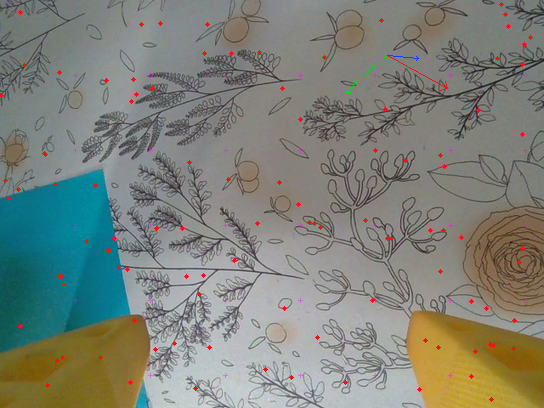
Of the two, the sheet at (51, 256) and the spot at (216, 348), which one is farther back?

The sheet at (51, 256)

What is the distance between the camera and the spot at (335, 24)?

Roughly 12.9 cm

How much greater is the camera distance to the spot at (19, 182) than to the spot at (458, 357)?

Roughly 10.7 cm

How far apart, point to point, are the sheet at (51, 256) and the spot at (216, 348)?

Roughly 10.1 cm

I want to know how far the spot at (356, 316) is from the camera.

Roughly 13.1 cm

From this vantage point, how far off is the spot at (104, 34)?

Roughly 15.8 cm

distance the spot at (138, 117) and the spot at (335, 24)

Roughly 9.6 cm

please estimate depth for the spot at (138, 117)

Roughly 15.5 cm

